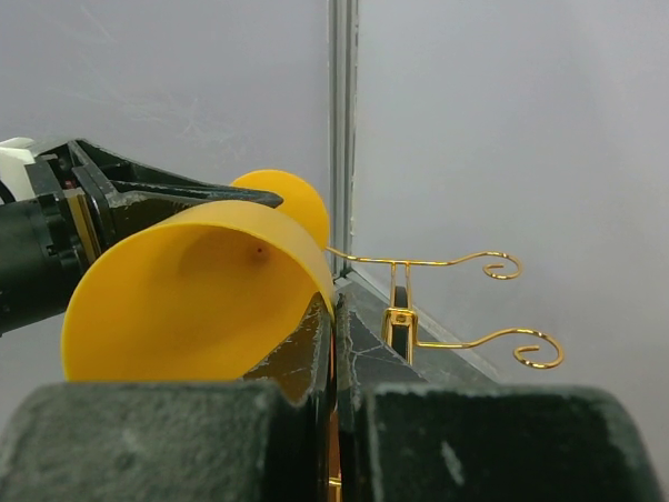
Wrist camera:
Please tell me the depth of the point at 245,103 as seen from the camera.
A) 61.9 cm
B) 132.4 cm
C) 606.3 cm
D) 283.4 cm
A
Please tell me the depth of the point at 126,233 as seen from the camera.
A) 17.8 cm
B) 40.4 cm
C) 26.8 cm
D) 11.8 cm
A
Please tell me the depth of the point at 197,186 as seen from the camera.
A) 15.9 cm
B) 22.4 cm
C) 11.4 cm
B
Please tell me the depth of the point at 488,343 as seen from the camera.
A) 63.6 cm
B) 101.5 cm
A
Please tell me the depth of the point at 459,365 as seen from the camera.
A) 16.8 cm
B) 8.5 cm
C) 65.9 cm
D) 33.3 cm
C
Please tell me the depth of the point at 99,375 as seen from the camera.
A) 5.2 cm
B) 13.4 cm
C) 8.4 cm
B
